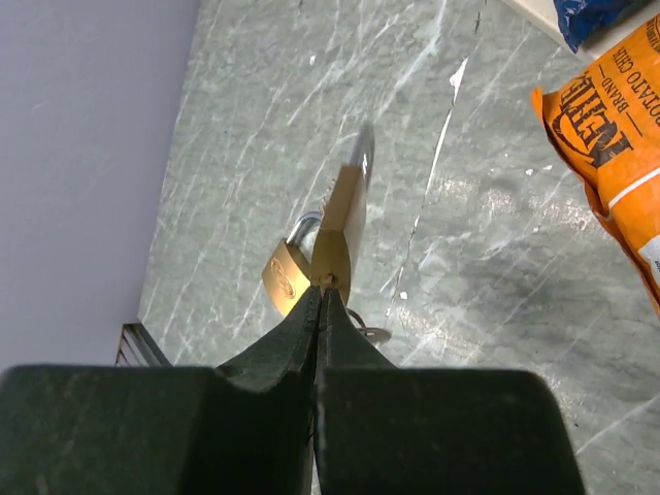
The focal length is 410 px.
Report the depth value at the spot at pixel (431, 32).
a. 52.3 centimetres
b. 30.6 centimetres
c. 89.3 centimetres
b
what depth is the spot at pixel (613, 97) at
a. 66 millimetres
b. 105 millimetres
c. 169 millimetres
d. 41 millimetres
c
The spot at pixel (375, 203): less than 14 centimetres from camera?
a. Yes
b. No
b
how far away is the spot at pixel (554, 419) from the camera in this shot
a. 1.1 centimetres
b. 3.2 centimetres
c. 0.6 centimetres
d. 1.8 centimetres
b
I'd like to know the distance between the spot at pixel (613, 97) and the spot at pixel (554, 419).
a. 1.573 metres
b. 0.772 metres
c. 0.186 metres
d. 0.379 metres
c
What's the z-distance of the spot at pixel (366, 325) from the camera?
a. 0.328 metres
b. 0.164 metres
a
